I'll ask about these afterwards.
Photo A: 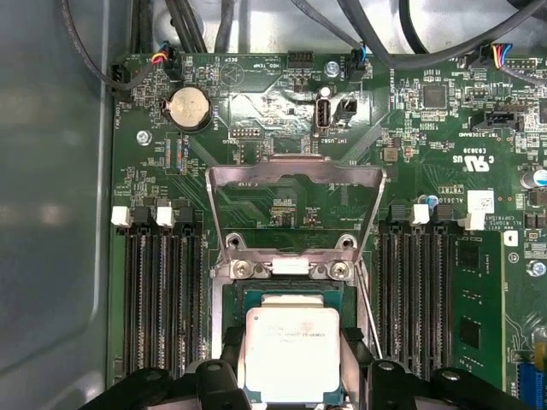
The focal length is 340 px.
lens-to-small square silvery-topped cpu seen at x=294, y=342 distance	0.152 metres
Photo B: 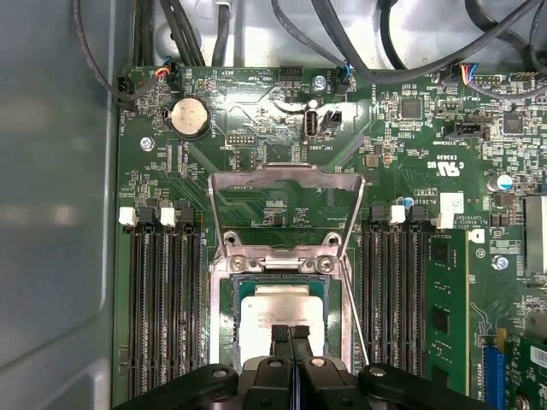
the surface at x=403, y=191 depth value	0.186 metres
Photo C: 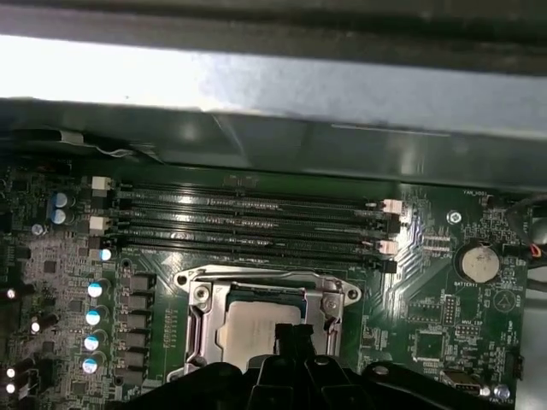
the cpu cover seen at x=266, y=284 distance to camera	0.184 metres
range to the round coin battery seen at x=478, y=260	0.179 metres
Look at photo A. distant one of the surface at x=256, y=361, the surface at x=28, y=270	the surface at x=256, y=361
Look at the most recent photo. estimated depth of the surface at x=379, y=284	0.186 metres
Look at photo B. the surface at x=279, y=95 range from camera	0.188 metres
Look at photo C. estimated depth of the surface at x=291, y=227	0.184 metres
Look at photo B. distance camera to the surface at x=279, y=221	0.185 metres
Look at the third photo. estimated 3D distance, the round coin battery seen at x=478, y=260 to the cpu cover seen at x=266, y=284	0.114 metres
